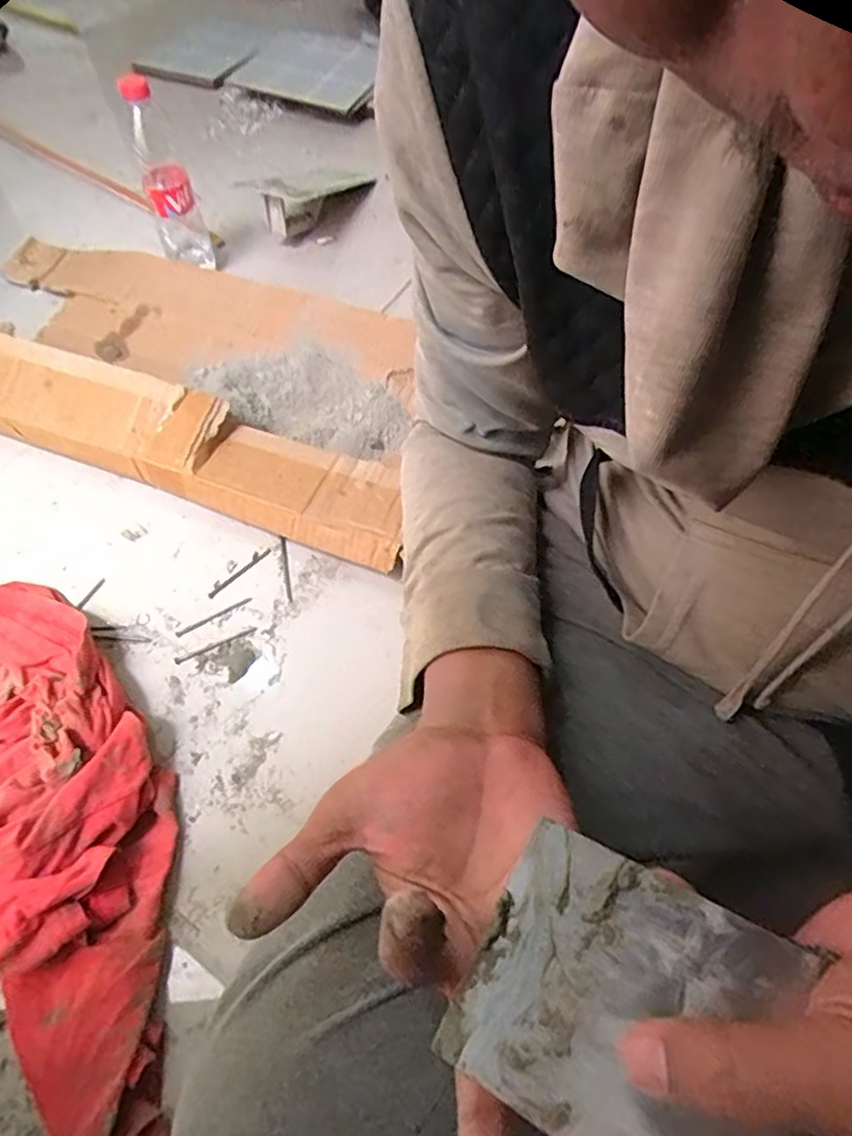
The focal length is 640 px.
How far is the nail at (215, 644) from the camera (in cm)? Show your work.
Edge pixels: (174, 663), (256, 629)
Real span ≈ 7.9 cm
Apparent span = √((256 − 174)² + (663 − 629)²) = 89 px
Depth = focal length × real span ÷ apparent span = 640 × 7.9 ÷ 89 = 56.8 cm
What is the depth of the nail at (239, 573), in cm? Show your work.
Edge pixels: (207, 596), (270, 547)
Real span ≈ 7.7 cm
Apparent span = √((270 − 207)² + (596 − 547)²) = 80 px
Depth = focal length × real span ÷ apparent span = 640 × 7.7 ÷ 80 = 61.6 cm
